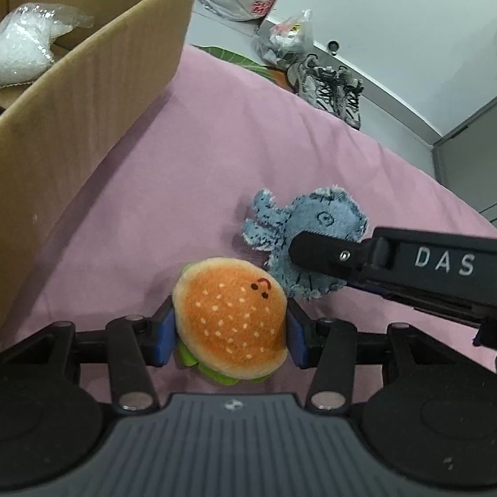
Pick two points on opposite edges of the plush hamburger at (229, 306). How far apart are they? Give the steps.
Physical size ≈ 4.8 cm
Edge pixels: (229, 258), (230, 377)
Size in pixels = √((230 - 229)² + (377 - 258)²) = 119 px
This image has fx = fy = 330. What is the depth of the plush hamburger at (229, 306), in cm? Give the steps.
Distance = focal length × physical size / size in pixels = 330 × 4.8 / 119 = 13.3 cm
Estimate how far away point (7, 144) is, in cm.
6.8
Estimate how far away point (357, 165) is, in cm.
24.3
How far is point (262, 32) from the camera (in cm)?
99.9
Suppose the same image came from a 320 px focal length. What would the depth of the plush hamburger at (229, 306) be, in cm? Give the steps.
Distance = focal length × physical size / size in pixels = 320 × 4.8 / 119 = 12.9 cm
